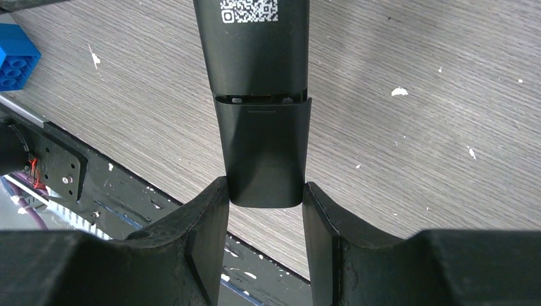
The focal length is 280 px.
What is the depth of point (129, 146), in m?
0.293
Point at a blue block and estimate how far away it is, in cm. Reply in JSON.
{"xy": [19, 53], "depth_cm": 27.7}
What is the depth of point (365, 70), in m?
0.195
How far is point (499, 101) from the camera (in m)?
0.175
